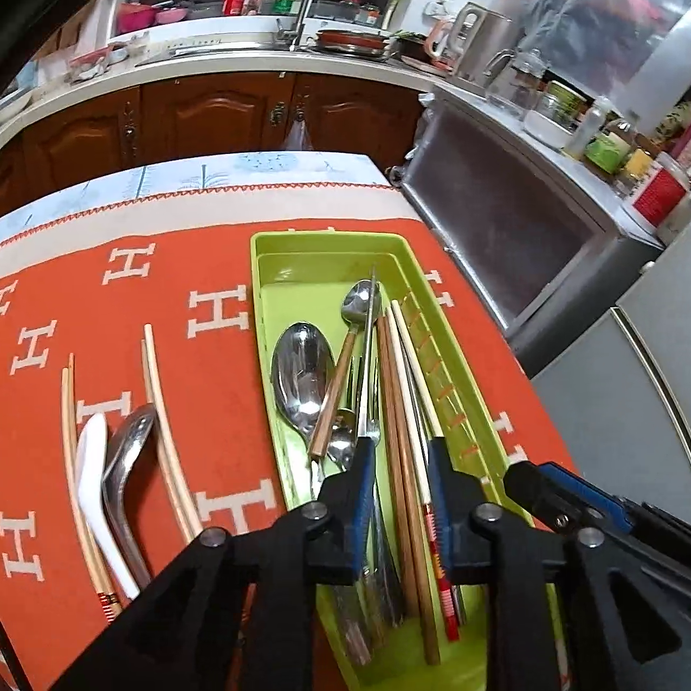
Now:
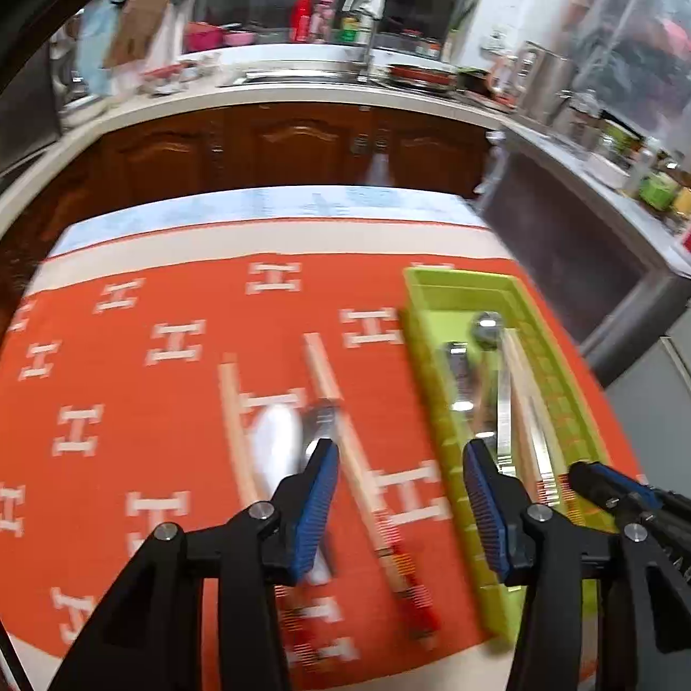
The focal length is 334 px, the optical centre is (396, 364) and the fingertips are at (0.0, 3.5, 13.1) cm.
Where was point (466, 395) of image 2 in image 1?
[315, 393]
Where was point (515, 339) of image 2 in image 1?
[396, 313]
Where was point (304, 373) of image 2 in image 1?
[140, 372]
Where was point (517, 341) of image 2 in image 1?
[399, 316]
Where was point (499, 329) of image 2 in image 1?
[372, 303]
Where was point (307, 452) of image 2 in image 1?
[111, 473]
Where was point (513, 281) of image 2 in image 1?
[403, 242]
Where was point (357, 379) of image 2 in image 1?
[194, 376]
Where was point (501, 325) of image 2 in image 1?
[376, 298]
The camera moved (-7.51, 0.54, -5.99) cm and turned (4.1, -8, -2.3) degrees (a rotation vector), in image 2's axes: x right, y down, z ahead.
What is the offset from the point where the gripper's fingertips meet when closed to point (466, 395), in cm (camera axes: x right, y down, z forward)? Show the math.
Match in image 1: (315, 393)
Lens distortion: small
With the camera's turn undone = (315, 393) rotated by (-4.1, 8, 2.3) degrees = (361, 414)
Parallax in x = 361 - 466 = -105 px
Pixels from centre = 361 - 396 = -35 px
Depth = (focal length · move right - pixels from centre · move ahead) / parallax = (334 · (-7.51) - (-35) · (-5.99)) / (-105) = (-2508.34 - 209.65) / (-105) = -2717.99 / (-105) = 25.9 cm
Right of the camera = (x - centre x) · depth / focal length = (466 - 396) · 25.9 / 334 = 5.4 cm
Down from the camera = (y - centre y) · depth / focal length = (395 - 364) · 25.9 / 334 = 2.4 cm
Offset = (right, down, depth) - fingertips = (5.4, 2.4, 25.9) - (0.0, 3.5, 13.1) = (5.4, -1.1, 12.8) cm
Is that point where the fingertips would close? no
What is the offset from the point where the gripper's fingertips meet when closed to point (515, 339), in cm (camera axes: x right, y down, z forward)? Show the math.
Match in image 1: (396, 313)
Lens distortion: too large to triangulate
Estimated depth ≈ 31.6 cm
Right of the camera ≈ 11.9 cm
Down from the camera ≈ -2.5 cm
Offset = (right, down, depth) - fingertips = (11.9, -2.5, 31.6) - (0.0, 3.5, 13.1) = (11.9, -6.0, 18.5) cm
Is that point where the fingertips would close? no
